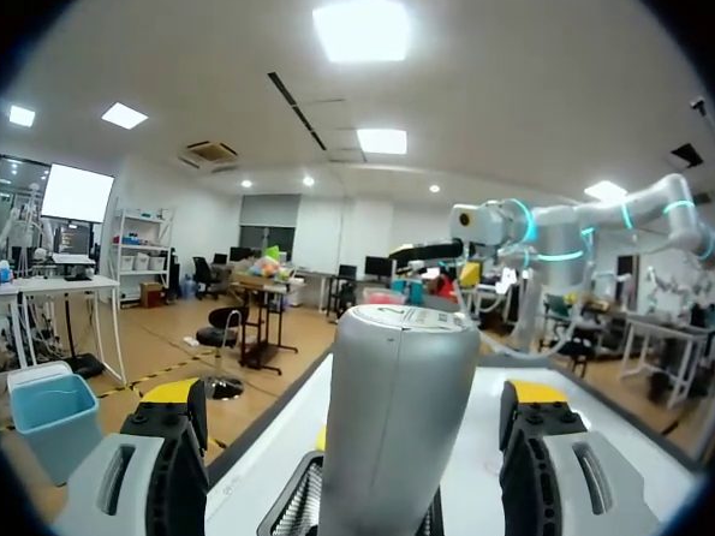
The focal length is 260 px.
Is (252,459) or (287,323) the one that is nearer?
(252,459)

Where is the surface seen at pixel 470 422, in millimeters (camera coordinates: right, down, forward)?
(171, 232, 306)

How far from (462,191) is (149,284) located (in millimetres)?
5583

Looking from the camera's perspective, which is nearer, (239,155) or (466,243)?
(466,243)

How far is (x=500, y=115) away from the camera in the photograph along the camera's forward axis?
196.7 cm

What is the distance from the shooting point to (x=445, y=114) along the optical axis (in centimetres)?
222.3

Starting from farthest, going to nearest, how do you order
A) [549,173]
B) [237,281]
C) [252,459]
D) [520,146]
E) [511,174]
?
[511,174]
[549,173]
[520,146]
[237,281]
[252,459]

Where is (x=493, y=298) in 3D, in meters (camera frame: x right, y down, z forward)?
(2.682, 0.592, 4.503)

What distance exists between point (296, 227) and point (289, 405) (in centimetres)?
504.2

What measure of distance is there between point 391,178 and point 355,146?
1.065m

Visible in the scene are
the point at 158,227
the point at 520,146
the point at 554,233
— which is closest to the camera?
the point at 554,233

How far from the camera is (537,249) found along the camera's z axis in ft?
1.353

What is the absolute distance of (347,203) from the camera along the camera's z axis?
5.051 meters

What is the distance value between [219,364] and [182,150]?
357.6 cm

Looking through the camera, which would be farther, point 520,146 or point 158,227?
point 158,227

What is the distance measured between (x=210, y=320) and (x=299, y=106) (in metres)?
2.312

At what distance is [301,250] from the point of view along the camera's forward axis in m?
5.099

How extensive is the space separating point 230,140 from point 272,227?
94.41 inches

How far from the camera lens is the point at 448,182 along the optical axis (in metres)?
3.885

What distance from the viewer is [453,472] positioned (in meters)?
0.198

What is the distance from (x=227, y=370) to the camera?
1.838 m

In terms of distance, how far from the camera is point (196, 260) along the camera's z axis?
174.04 inches

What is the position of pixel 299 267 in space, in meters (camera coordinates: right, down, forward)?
(-1.167, -0.014, 5.076)
